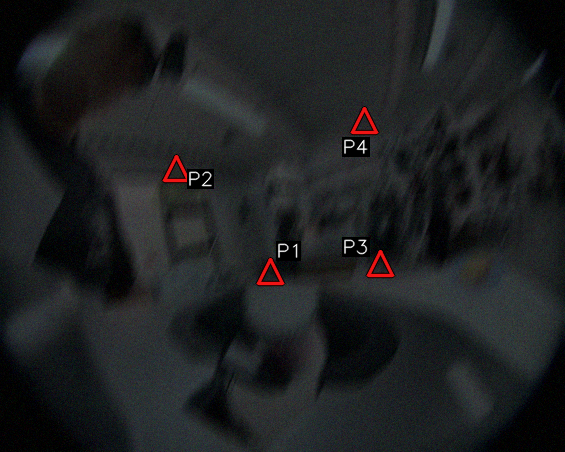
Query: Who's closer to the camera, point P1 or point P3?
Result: Point P3
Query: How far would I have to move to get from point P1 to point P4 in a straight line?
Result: 3.94m
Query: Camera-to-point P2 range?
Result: 1.99m
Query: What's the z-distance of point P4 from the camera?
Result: 2.12m
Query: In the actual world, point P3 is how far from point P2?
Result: 4.15m
